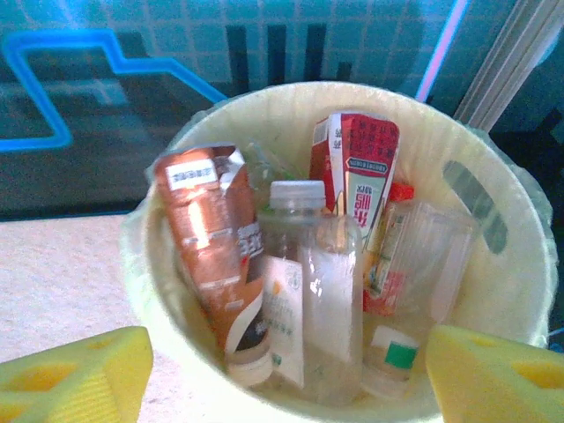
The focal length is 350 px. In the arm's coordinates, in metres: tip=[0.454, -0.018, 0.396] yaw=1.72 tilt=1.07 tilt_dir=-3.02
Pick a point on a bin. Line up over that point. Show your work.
Bin: at (520, 264)
Where the gripper would land: (279, 395)
Offset right in the image ≈ 0.157 m
Offset up in the image ≈ 0.075 m
Image right, in the arm's axes = (cos(yaw), sin(yaw)) = (cos(1.72), sin(1.72)) = (-0.149, 0.989)
Image up, in the arm's axes = (-sin(yaw), cos(yaw)) = (-0.989, -0.149)
Move = offset right × image right + offset up × image up = 0.157 × (-0.149, 0.989) + 0.075 × (-0.989, -0.149) = (-0.098, 0.144) m
Target = tip + move = (0.454, -0.018) + (-0.098, 0.144) = (0.356, 0.126) m
Length of the move = √((-0.098)² + 0.144²) = 0.174 m
Lined up before moving (within 0.02 m)? 0.174 ≥ 0.02, so no
